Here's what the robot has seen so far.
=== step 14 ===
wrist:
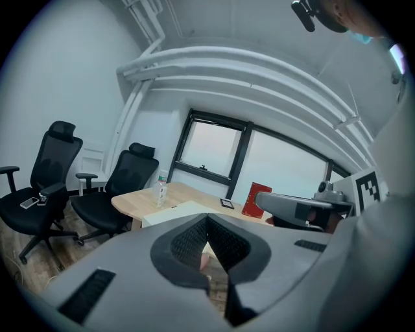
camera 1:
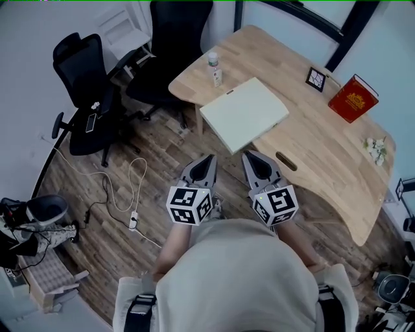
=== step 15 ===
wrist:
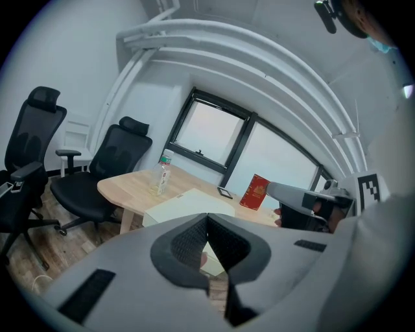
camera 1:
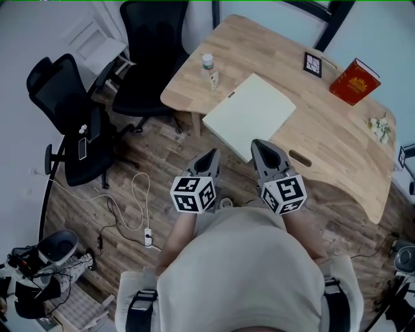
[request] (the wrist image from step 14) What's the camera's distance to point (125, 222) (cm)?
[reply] 56.1
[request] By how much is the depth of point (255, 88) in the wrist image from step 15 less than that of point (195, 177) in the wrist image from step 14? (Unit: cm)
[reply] 49.6
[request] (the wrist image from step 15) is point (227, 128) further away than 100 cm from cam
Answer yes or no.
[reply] yes
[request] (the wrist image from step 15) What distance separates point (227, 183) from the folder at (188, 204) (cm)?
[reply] 107.3
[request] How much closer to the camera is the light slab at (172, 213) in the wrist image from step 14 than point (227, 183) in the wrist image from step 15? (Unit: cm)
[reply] 96.2
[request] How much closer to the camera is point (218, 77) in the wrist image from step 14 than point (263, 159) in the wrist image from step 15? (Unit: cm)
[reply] 44.5
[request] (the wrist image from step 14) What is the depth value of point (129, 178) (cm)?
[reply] 92.2
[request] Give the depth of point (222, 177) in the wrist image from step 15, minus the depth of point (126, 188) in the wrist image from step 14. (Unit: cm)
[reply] 45.9
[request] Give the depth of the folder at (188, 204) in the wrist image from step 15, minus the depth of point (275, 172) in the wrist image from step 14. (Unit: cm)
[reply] -90.6
